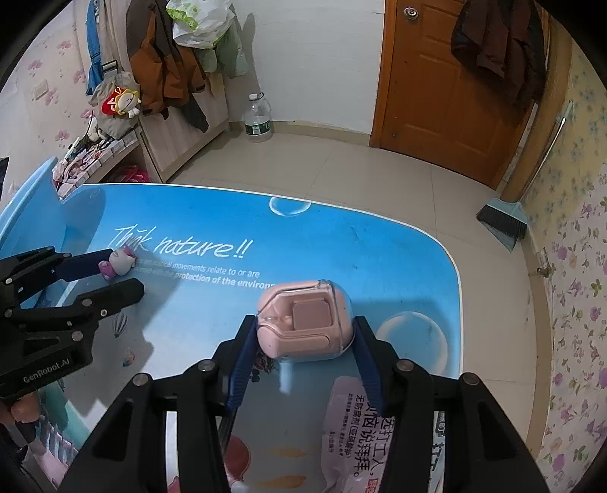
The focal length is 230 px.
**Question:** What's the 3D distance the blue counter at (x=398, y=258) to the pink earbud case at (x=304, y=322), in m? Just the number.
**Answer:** 0.091

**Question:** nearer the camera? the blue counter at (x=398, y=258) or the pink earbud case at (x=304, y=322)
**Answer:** pink earbud case

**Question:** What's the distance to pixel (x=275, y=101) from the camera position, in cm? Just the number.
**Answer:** 121.6

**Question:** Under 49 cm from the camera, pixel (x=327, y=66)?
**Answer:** no

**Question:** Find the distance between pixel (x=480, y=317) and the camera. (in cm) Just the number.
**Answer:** 66.9

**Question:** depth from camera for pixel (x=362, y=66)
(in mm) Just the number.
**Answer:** 888

